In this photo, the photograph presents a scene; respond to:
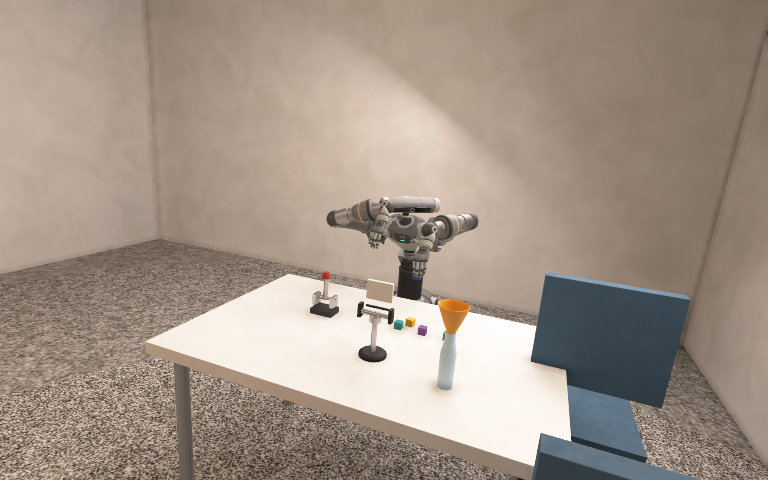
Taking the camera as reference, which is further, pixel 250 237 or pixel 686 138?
pixel 250 237

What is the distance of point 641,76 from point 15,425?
15.832ft

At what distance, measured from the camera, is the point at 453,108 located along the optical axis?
158.12 inches

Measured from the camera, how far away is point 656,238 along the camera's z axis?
360.9cm

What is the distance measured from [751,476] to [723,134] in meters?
2.48

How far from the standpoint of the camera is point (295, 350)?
158.8 centimetres

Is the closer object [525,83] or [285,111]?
[525,83]

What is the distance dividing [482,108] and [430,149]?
0.62m

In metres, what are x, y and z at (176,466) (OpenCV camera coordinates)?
(-0.991, 1.082, 1.983)

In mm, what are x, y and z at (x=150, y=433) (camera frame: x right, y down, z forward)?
(-1226, 1016, 2180)

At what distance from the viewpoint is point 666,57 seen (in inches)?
131.34

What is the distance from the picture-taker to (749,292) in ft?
8.99

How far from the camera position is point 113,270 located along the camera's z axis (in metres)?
4.47

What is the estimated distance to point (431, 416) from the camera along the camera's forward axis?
1.26m

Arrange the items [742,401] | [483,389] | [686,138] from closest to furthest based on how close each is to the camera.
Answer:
[483,389] → [742,401] → [686,138]

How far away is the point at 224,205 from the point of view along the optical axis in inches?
207.64

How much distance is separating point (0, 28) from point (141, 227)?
248.0 cm

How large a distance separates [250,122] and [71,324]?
2763mm

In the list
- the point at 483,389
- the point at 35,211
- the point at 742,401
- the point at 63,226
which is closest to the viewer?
the point at 483,389

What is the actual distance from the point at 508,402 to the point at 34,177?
16.732 ft

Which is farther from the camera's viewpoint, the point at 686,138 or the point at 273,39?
the point at 273,39

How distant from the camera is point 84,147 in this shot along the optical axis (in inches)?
184.85

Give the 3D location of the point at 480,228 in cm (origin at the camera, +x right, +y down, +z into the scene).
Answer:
(96.4, -11.5, 414.8)
